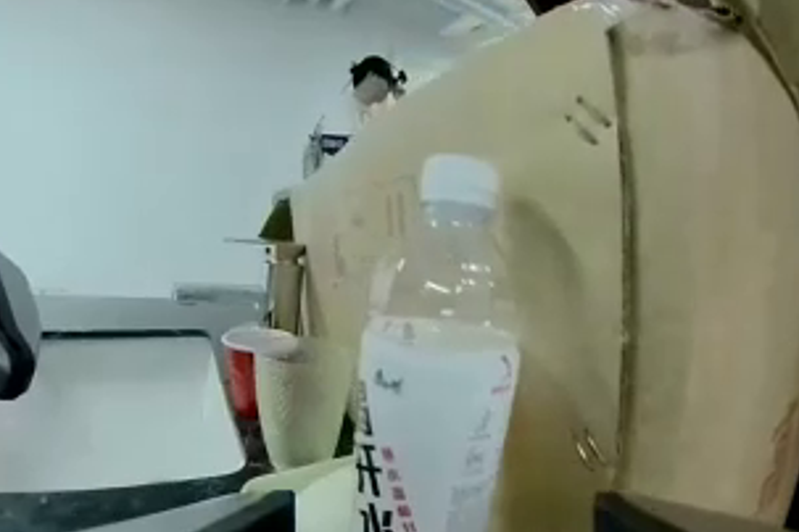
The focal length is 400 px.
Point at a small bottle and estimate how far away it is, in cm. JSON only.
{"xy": [436, 359], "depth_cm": 12.9}
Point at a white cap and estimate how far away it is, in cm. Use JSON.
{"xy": [468, 180], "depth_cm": 13.6}
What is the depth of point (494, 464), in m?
0.147
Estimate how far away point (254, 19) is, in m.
2.043
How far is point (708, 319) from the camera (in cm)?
12.4
